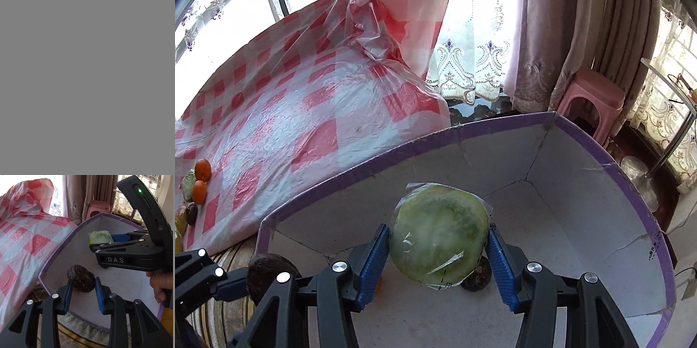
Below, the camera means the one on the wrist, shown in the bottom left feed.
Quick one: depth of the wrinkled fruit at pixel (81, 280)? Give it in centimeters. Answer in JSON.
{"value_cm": 10.0}
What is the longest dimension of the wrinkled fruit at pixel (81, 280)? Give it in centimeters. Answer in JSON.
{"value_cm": 4.0}
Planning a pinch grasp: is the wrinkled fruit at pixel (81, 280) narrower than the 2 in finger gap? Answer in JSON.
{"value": true}
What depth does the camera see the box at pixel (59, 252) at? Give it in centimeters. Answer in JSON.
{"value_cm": 17.3}
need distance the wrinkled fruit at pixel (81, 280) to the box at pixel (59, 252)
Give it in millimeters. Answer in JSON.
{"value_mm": 96}
